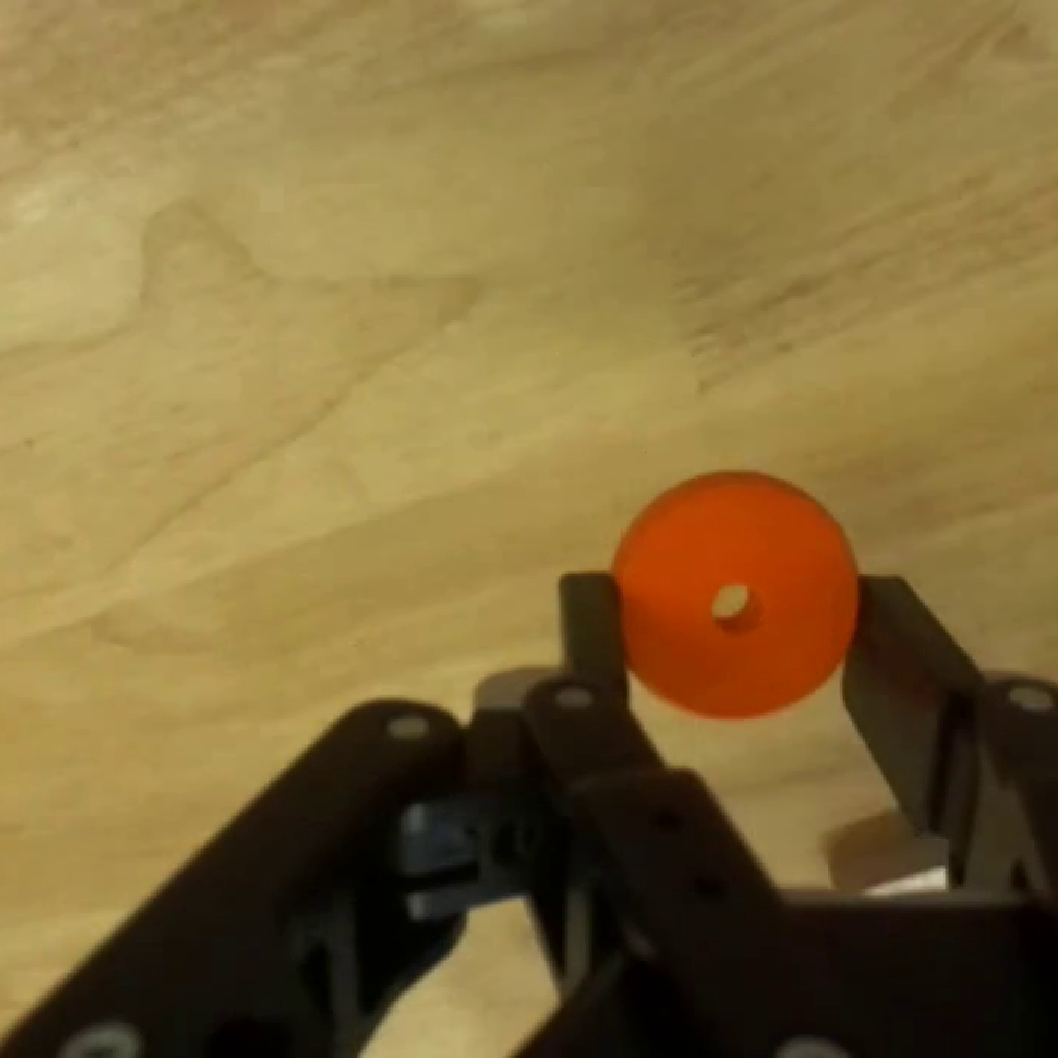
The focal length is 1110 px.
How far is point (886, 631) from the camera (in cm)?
15.2
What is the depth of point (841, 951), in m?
0.087
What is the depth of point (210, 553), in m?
0.232
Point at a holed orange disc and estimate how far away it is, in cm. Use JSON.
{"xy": [738, 576], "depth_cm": 16.2}
